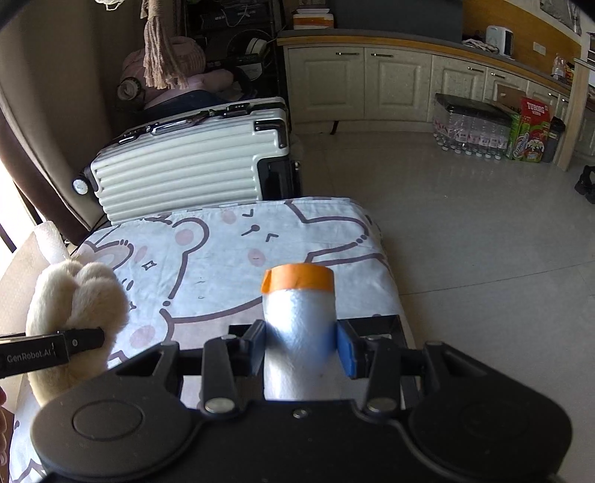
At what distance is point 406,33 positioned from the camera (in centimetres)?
90.2

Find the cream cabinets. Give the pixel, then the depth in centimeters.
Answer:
(391, 82), 108.7 centimeters

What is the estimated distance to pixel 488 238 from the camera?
0.708m

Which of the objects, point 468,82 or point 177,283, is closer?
point 177,283

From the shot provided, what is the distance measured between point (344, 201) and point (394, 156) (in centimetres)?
67.5

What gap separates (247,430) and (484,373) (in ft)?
0.219

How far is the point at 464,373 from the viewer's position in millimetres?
71

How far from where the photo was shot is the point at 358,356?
0.097 meters

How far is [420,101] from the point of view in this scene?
114.6cm

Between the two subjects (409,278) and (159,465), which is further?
(409,278)

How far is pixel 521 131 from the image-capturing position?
96.0 cm

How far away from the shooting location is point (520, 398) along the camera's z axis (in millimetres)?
47

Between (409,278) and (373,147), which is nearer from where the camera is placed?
(409,278)

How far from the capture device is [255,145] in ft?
1.635

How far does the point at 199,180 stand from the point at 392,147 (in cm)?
93.7

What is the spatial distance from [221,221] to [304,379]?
478mm

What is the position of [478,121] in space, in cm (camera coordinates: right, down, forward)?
(79.8, -62.2, 96.3)

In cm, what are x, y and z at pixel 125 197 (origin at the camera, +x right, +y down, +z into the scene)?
(-41.7, -14.2, 54.2)
